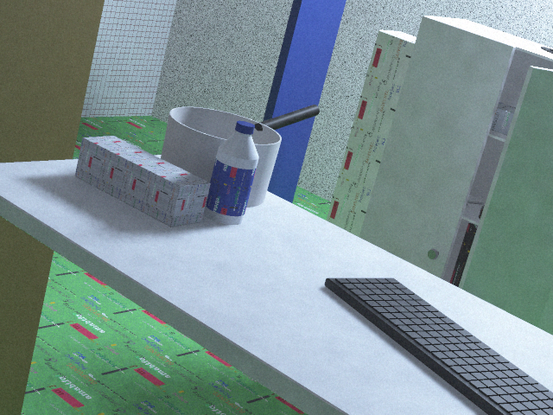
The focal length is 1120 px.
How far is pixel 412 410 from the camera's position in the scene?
4.381 feet

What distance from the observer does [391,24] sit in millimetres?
4723

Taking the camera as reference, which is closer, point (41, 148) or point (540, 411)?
point (540, 411)

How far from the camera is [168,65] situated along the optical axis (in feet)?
18.227

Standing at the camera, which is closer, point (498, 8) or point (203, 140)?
point (203, 140)

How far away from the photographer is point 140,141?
5160 millimetres

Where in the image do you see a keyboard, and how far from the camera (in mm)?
[445, 347], 1502 mm

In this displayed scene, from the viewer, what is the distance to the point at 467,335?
1.565 m

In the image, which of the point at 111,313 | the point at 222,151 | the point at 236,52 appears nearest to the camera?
the point at 222,151

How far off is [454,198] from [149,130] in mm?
2831

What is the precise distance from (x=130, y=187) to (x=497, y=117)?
1.268 meters

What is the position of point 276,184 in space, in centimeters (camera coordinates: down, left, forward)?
(-8.5, -0.2, 414.5)

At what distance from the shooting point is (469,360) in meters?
1.478

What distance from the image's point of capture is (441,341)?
4.976 feet

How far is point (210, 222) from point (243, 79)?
138.45 inches

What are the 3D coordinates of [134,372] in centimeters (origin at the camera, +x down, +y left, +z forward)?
(44.2, 38.1, 300.8)

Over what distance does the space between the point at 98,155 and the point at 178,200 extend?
0.587ft

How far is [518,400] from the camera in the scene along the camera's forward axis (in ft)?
4.584
